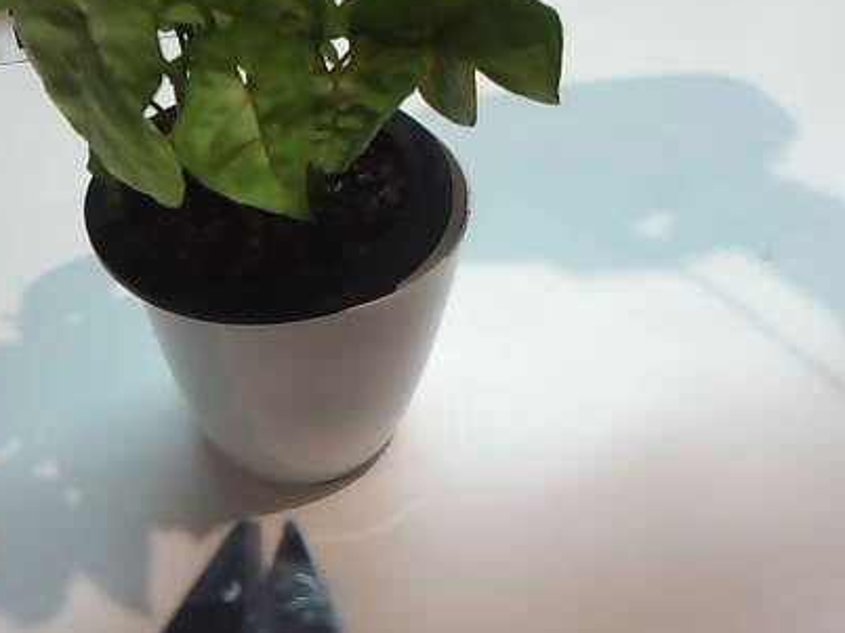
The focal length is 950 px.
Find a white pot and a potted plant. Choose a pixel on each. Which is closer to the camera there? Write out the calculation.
White pot: pixel (303, 400), depth ≈ 34.1 cm
Potted plant: pixel (303, 74), depth ≈ 24.9 cm
Compare the depths: 24.9 < 34.1
Closer: potted plant
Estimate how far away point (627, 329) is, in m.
0.47
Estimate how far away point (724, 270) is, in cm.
51.0
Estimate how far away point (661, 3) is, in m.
0.74
